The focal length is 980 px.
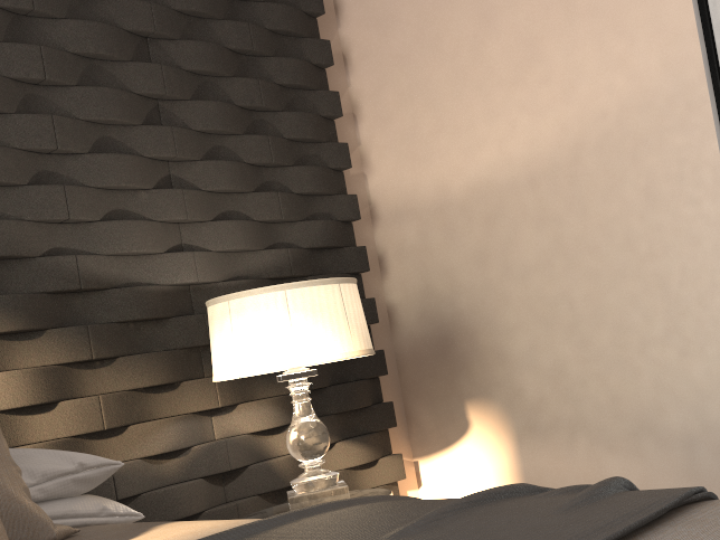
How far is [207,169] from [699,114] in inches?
62.4

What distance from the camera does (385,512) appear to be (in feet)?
4.77

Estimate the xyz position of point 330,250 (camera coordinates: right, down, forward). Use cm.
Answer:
(-10, -7, 368)

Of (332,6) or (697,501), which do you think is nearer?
(697,501)

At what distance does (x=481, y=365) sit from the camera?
3.63 meters

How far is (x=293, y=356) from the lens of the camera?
2.67 metres

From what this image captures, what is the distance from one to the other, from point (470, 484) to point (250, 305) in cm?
140

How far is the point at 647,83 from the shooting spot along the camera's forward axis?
3.11 meters

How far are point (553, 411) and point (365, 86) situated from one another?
1.49 meters

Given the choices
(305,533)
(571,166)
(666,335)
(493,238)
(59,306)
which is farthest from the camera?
(493,238)

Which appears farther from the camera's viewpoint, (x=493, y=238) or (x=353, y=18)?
(x=353, y=18)

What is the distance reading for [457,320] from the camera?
3692 millimetres

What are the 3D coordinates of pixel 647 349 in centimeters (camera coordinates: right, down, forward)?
(95, 26, 315)

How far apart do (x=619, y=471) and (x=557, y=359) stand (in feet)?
1.46

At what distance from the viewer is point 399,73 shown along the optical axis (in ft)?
12.6

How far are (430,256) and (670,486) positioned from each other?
1.25 meters

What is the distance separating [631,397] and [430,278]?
37.0 inches

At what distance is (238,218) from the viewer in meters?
3.40

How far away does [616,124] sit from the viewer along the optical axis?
3195 mm

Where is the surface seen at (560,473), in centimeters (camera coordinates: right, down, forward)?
(71, 72, 340)

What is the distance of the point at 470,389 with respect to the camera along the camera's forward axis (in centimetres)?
367

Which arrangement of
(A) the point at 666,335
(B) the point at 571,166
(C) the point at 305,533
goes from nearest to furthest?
(C) the point at 305,533 < (A) the point at 666,335 < (B) the point at 571,166
